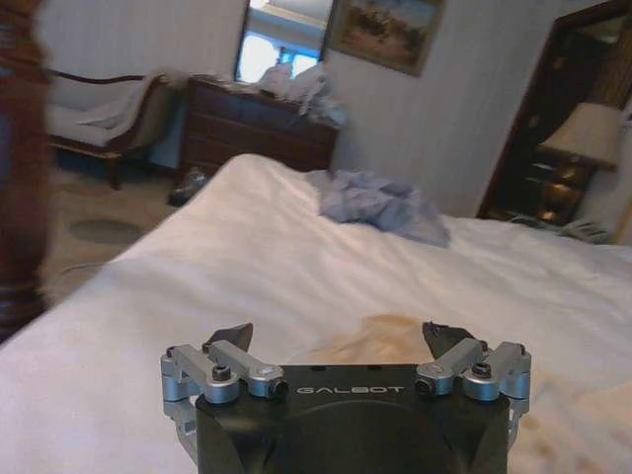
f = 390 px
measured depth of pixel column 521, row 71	3.42 m
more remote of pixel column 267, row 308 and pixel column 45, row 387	pixel column 267, row 308
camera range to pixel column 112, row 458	0.25 m
